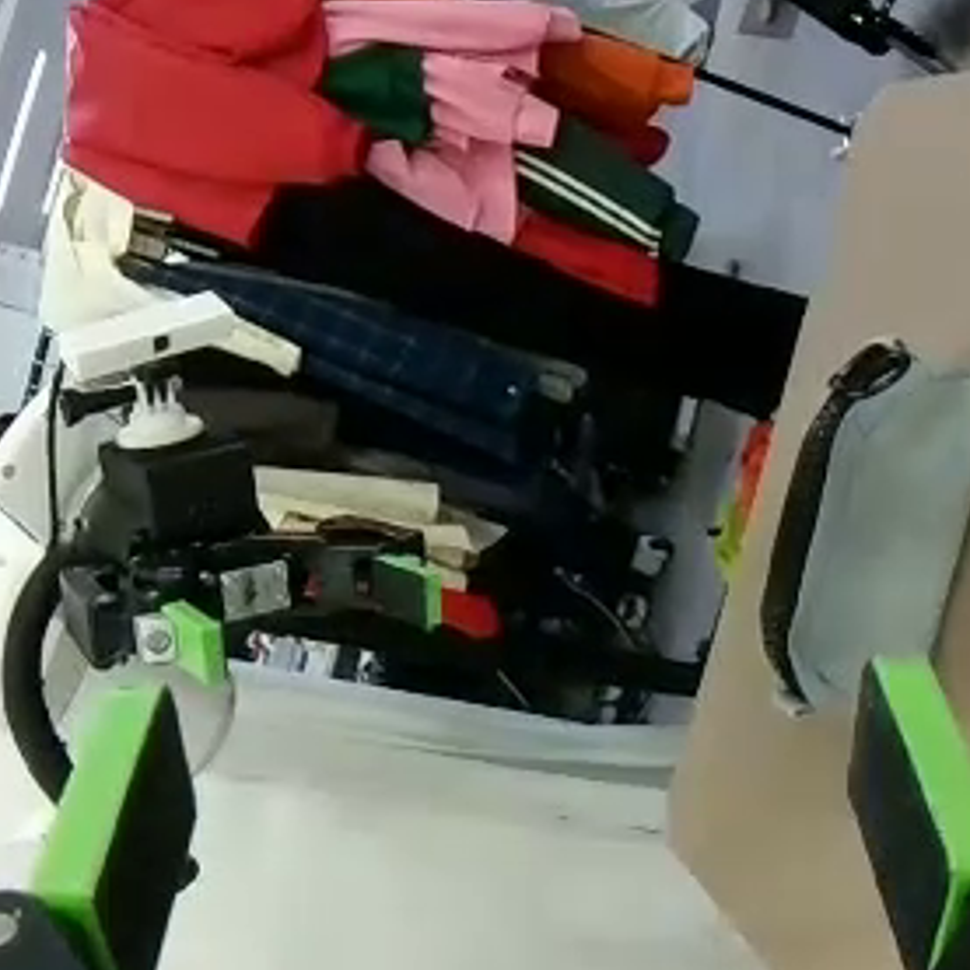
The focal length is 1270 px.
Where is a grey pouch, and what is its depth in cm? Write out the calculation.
Location: (873, 516)
Edge pixels: (821, 706), (919, 359)
Size in pixels = sqrt((919 - 821)^2 + (706 - 359)^2) = 361 px
Physical size: about 20.4 cm
Depth = focal length * physical size / size in pixels = 1270 * 20.4 / 361 = 71.8 cm
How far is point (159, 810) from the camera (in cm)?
12.8
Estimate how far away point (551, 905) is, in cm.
185.1
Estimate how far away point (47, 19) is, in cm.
554.0
